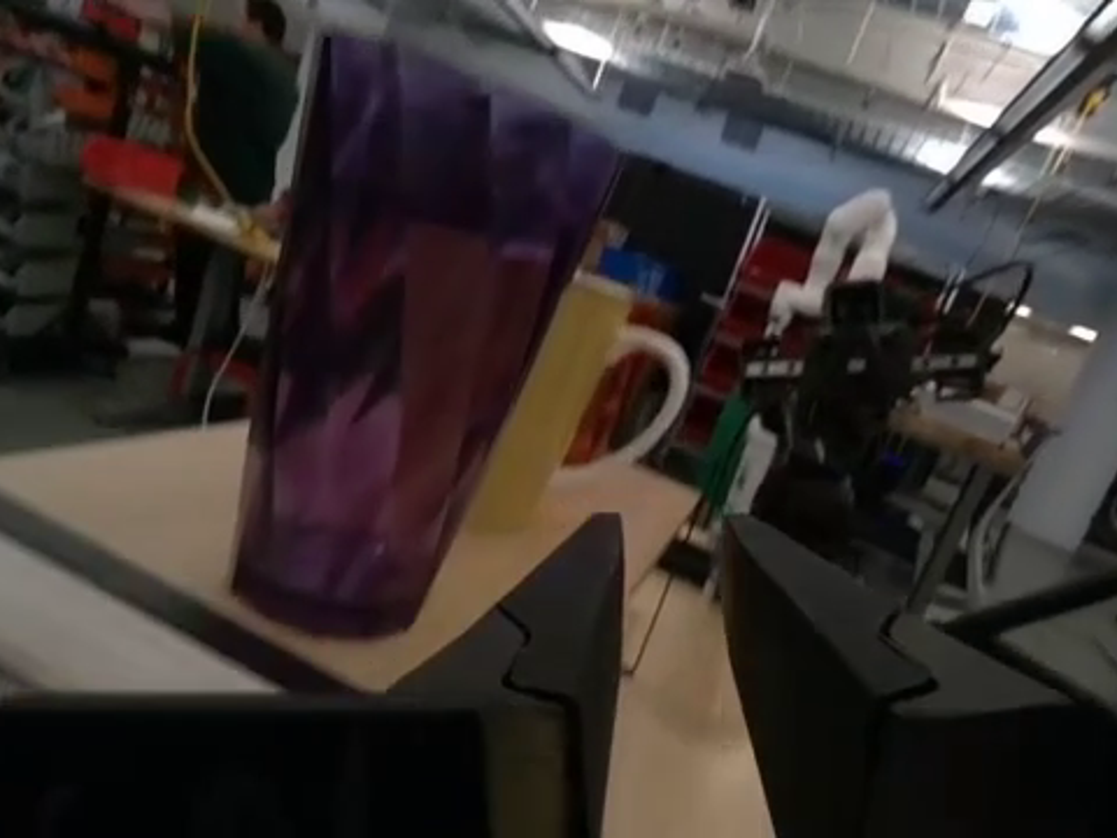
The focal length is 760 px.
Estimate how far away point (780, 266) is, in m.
3.910
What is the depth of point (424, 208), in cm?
19.0
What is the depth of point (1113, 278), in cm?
461.2
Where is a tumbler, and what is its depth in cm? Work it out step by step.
Location: (413, 350)
Edge pixels: (295, 627), (476, 84)
Size in the image = sqrt((476 - 295)^2 + (627 - 84)^2) = 572 px
Real size ≈ 15.9 cm
Depth = focal length * real size / size in the image = 760 * 15.9 / 572 = 21.1 cm
